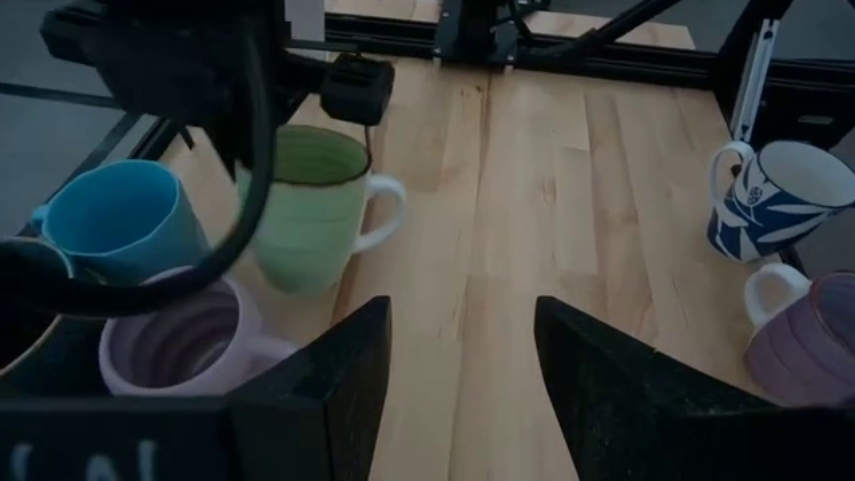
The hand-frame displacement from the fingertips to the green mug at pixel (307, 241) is 9 centimetres to the left, 4 centimetres down and 18 centimetres forward.
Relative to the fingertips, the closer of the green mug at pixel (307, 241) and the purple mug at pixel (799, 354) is the green mug.
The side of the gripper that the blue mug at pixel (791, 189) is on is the right.
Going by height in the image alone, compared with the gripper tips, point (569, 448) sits lower.
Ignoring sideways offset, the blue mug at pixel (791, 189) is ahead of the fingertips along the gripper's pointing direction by 28 centimetres.
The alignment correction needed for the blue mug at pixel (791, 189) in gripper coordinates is 31 centimetres to the right and 3 centimetres down.
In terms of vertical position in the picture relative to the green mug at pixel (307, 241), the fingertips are further down.
